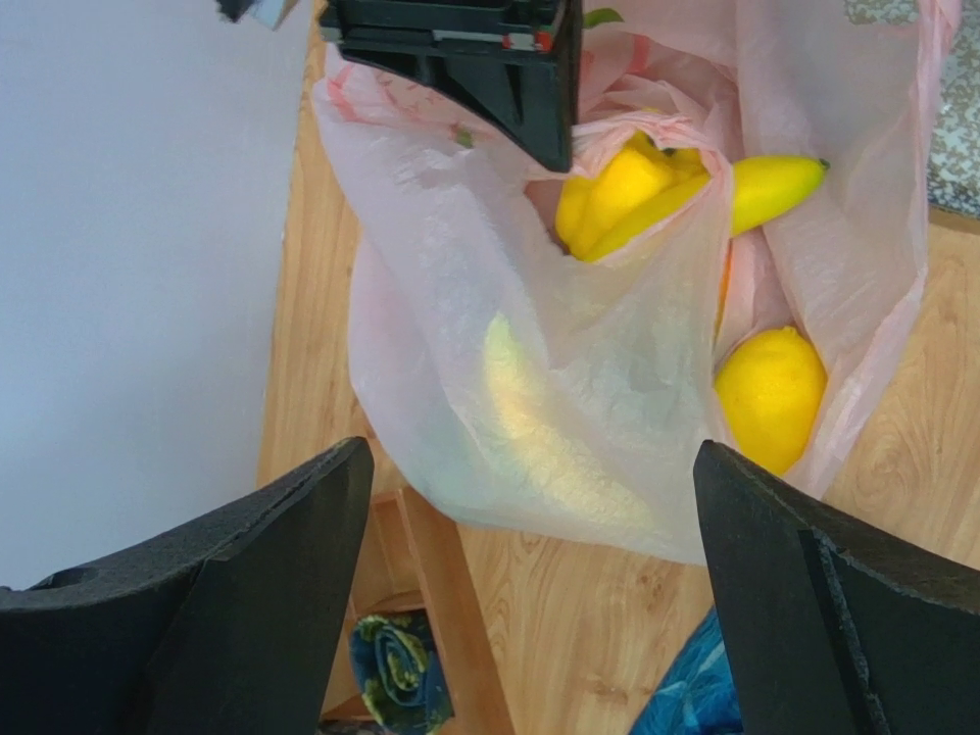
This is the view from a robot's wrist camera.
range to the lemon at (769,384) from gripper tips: 22.0 centimeters
